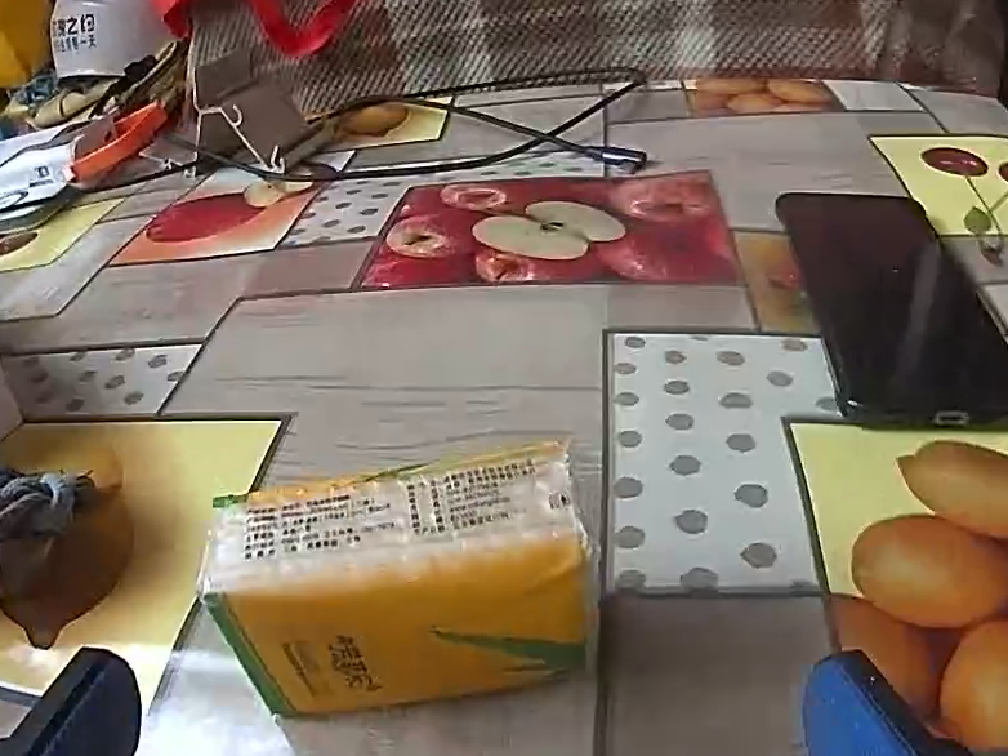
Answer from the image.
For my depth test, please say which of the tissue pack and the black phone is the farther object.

the black phone

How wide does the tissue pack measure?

about 7.2 cm

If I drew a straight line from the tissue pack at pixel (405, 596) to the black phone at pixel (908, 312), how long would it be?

about 22.4 cm

